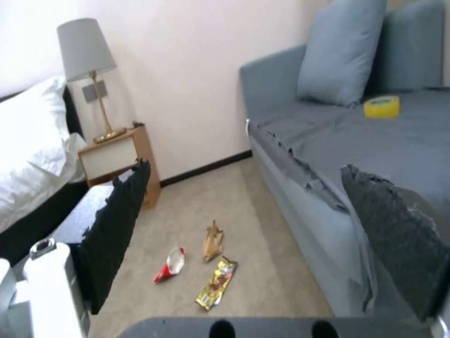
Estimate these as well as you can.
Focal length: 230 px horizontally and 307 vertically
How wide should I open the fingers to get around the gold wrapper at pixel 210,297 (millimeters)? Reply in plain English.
To grasp the gold wrapper at pixel 210,297, the gripper must open about 70 millimeters.

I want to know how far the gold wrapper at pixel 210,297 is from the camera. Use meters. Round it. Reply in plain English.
The camera is separated from the gold wrapper at pixel 210,297 by 0.84 meters.

